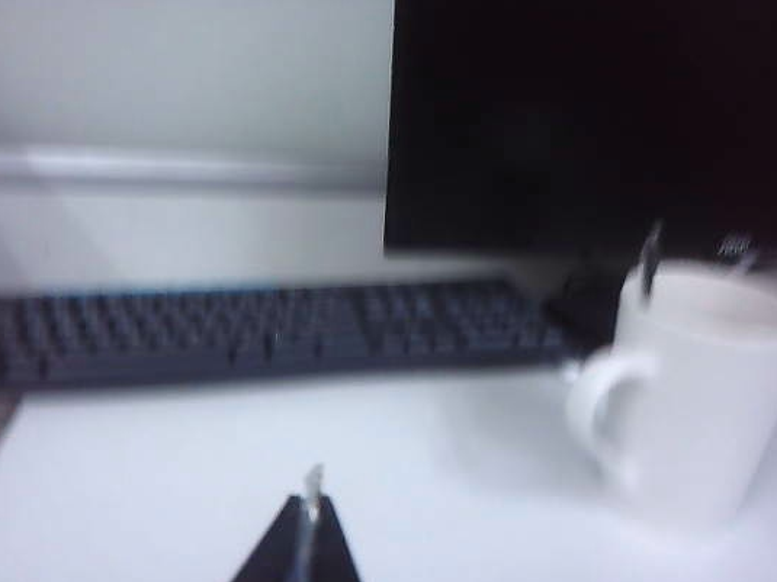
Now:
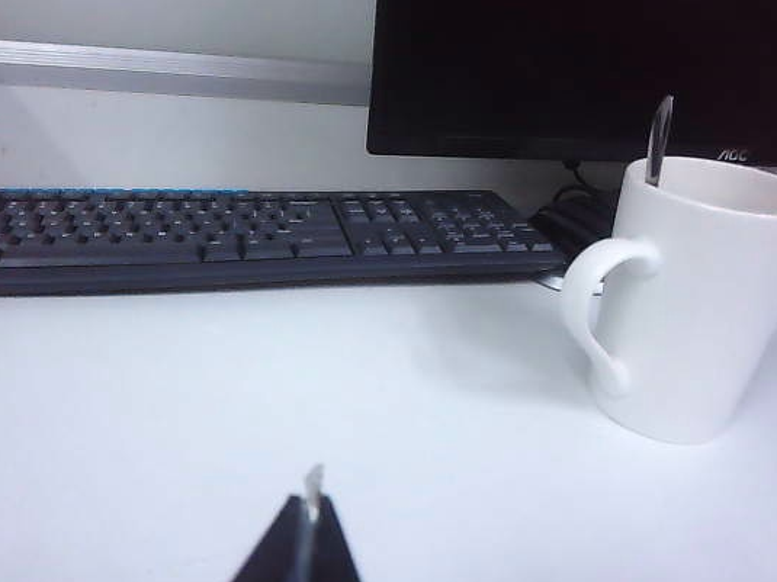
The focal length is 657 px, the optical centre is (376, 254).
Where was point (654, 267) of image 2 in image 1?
[650, 384]
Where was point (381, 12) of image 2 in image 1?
[394, 133]
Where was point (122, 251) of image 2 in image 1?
[159, 358]
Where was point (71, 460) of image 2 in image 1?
[120, 574]
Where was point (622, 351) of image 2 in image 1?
[627, 452]
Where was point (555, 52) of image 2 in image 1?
[555, 162]
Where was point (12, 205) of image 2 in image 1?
[58, 313]
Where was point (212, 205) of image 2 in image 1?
[241, 305]
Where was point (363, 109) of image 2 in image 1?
[379, 202]
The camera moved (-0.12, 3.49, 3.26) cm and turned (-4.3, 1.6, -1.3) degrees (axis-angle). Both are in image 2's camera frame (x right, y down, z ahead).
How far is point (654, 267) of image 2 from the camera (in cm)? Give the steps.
In image 1: (650, 384)
Lens distortion: small
With the camera's turn undone = (650, 384) rotated by (4.3, -1.6, 1.3) degrees = (623, 338)
Disparity in y = 338 - 267 = 71 px
Pixels from centre = 338 - 254 = 84 px
Depth = (focal length · move down - pixels from centre · move ahead) / disparity = (657 · 3.49 - 84 · 3.26) / 71 = (2292.93 - 273.84) / 71 = 2019.09 / 71 = 28.4 cm
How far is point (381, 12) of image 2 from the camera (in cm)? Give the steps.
In image 1: (394, 133)
Lens distortion: small
With the camera's turn undone = (394, 133) rotated by (4.3, -1.6, 1.3) degrees = (379, 82)
Disparity in y = 82 - 12 = 70 px
Pixels from centre = 82 - 254 = -172 px
Depth = (focal length · move down - pixels from centre · move ahead) / disparity = (657 · 3.49 - (-172) · 3.26) / 70 = (2292.93 - (-560.72)) / 70 = 2853.65 / 70 = 40.8 cm
